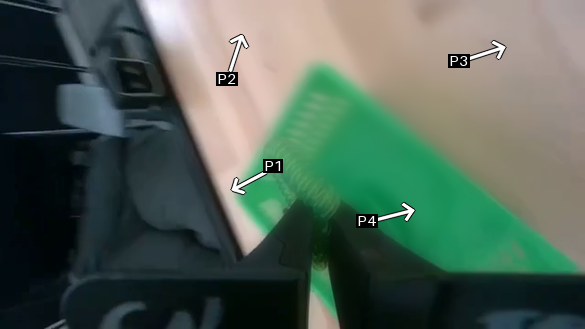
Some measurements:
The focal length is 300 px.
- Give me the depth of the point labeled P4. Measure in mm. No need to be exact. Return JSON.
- {"result_mm": 188}
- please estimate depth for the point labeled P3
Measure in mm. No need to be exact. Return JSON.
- {"result_mm": 150}
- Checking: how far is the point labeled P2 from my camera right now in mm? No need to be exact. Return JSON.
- {"result_mm": 246}
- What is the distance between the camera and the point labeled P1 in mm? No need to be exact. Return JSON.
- {"result_mm": 284}
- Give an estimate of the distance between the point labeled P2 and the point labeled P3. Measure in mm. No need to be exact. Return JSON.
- {"result_mm": 184}
